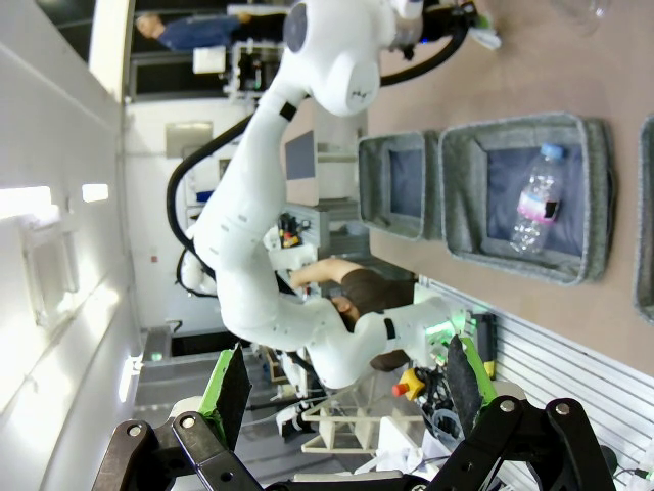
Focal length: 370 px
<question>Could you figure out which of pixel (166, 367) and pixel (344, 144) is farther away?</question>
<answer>Pixel (166, 367)</answer>
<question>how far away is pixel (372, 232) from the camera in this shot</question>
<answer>3.5 feet</answer>
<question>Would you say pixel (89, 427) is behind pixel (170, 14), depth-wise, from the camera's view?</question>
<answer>No</answer>
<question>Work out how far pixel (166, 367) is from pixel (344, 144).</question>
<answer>14.1 feet</answer>
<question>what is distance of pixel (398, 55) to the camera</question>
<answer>2.7 feet</answer>
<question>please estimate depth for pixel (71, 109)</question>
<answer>9.7 feet</answer>
